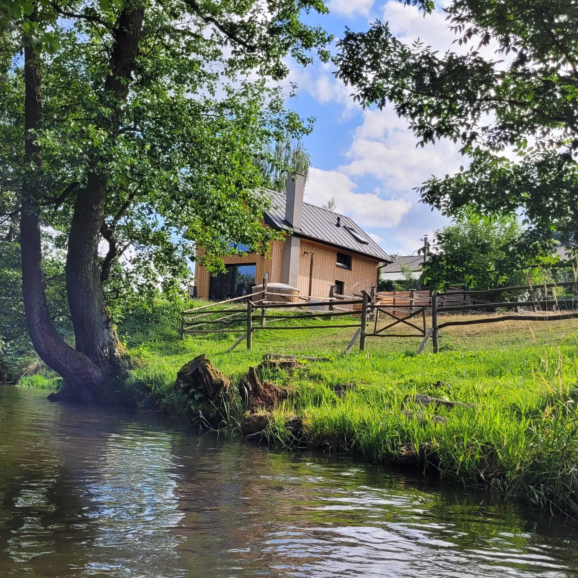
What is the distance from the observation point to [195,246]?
17.3 m

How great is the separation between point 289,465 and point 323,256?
95.0 ft

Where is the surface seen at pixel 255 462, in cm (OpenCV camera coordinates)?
(-41, 212, 779)

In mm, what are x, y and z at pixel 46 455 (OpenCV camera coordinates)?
(-2815, 1931, 7324)

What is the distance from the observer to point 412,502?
5.94 meters

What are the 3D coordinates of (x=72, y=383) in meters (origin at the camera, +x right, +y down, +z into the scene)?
(-5.00, 2.18, 14.66)

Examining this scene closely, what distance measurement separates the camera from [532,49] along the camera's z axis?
7.91 metres

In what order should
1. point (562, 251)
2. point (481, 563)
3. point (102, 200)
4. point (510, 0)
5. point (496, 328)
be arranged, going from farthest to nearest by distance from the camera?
1. point (562, 251)
2. point (496, 328)
3. point (102, 200)
4. point (510, 0)
5. point (481, 563)

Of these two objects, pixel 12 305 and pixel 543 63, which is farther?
pixel 12 305

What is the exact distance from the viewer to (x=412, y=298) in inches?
1166

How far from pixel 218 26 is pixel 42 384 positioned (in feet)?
43.8

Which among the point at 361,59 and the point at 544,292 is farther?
the point at 361,59

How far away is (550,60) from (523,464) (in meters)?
4.88

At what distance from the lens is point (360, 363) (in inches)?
520

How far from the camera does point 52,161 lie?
1270 cm

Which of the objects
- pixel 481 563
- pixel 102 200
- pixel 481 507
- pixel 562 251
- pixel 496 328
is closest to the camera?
pixel 481 563

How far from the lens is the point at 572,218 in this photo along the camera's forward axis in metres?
7.58

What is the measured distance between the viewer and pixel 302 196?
34263mm

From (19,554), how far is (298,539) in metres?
1.83

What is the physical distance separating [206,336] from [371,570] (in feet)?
63.1

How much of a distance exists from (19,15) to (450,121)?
5533 mm

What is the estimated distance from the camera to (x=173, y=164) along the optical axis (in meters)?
14.0

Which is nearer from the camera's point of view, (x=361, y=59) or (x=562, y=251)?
(x=361, y=59)
